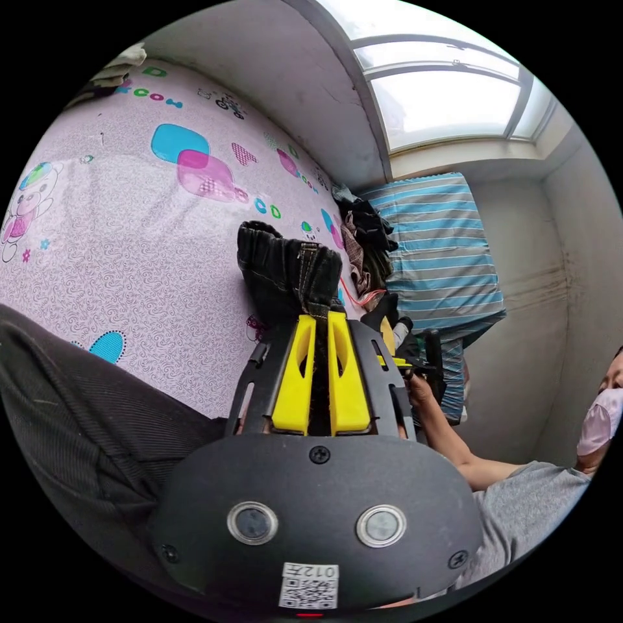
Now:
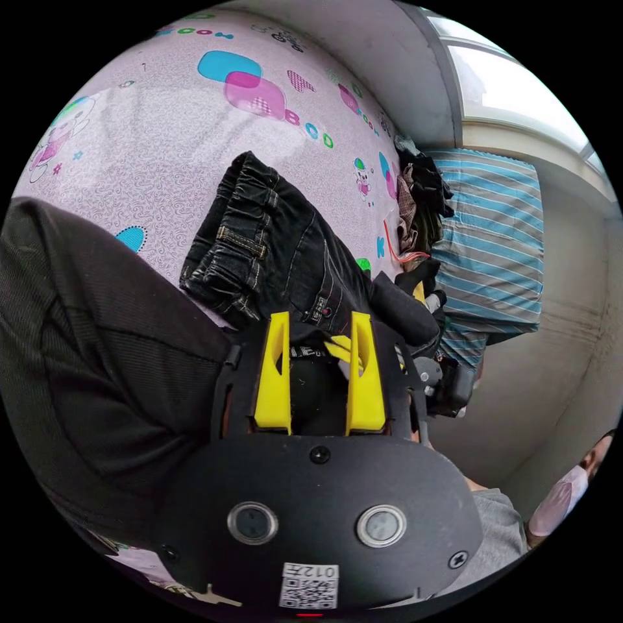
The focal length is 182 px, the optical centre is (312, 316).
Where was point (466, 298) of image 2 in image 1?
[430, 316]
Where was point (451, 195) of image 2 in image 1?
[391, 229]
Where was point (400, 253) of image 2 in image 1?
[359, 296]
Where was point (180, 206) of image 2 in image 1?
[153, 305]
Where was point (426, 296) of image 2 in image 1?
[393, 327]
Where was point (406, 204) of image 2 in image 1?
[354, 250]
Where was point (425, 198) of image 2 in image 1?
[369, 240]
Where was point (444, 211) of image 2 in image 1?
[388, 246]
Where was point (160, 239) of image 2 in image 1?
[139, 342]
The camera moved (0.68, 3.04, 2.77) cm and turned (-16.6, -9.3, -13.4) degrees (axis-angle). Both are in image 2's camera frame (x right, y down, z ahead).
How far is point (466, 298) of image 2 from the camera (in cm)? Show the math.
Match in image 1: (430, 316)
Lens distortion: too large to triangulate
Depth ≈ 112.3 cm
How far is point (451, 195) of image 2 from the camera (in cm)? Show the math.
Match in image 1: (391, 229)
Lens distortion: too large to triangulate
Depth ≈ 82.5 cm
